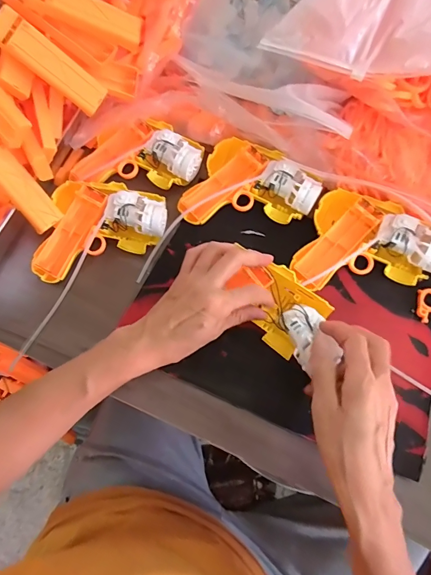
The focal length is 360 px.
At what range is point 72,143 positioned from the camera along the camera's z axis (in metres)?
0.446

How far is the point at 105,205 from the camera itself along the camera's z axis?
0.403 meters

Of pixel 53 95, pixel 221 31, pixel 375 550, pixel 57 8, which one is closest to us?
pixel 375 550

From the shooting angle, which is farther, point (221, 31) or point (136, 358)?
point (221, 31)

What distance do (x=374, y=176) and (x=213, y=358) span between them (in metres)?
0.256

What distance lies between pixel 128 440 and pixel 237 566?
0.203 m

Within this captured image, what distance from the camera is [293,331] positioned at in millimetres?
358

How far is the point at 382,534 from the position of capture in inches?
10.60

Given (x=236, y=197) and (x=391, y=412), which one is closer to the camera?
(x=391, y=412)

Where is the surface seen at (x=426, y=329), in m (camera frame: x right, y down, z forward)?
(0.219, 0.043, 0.391)

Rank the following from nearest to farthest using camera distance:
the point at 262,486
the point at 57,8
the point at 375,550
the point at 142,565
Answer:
the point at 375,550
the point at 142,565
the point at 57,8
the point at 262,486

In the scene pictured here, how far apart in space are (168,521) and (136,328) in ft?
0.702

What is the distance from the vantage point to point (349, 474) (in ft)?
0.906

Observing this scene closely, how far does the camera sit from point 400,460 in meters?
0.351

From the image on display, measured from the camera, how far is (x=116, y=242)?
40.4 centimetres

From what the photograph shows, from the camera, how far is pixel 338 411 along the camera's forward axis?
291 millimetres

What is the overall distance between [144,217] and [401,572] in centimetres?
36.5

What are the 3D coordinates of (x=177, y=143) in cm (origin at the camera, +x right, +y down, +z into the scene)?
(-4.7, -17.5, 43.2)

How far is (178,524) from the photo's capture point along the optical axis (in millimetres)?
385

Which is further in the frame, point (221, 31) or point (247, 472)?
point (247, 472)

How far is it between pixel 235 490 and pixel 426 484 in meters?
0.261

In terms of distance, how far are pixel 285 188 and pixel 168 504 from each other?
0.383m

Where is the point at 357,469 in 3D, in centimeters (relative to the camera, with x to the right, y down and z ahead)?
(10.3, 13.3, 27.5)
